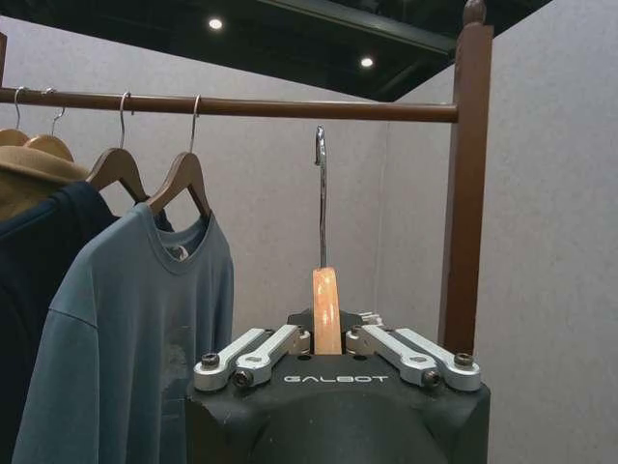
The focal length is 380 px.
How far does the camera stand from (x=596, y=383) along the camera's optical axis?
3.678ft

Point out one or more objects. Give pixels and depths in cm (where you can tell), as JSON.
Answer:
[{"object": "dark rail", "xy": [233, 105], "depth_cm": 52.3}, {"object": "hook", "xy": [321, 185]}]

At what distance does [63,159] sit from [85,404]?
40.5 cm

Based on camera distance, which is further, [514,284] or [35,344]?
[514,284]

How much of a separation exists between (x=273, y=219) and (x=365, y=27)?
263.4 centimetres

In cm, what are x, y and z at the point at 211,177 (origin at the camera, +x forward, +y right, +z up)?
(217.0, -53.1, 32.7)

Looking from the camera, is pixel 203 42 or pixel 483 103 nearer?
pixel 483 103

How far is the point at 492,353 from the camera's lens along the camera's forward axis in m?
1.501

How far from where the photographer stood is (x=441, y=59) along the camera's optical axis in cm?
421.0

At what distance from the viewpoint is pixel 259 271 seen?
88.76 inches

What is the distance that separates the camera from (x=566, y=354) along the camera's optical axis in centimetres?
121.6

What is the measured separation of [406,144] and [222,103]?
75.28 inches

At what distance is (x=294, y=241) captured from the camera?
7.578 ft

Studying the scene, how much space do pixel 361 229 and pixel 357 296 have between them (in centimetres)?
42.4

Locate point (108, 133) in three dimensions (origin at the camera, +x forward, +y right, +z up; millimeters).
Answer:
(1986, -1036, 531)

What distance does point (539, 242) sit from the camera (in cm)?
135.1

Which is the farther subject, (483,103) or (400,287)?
(400,287)

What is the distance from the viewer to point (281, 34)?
4.891 m
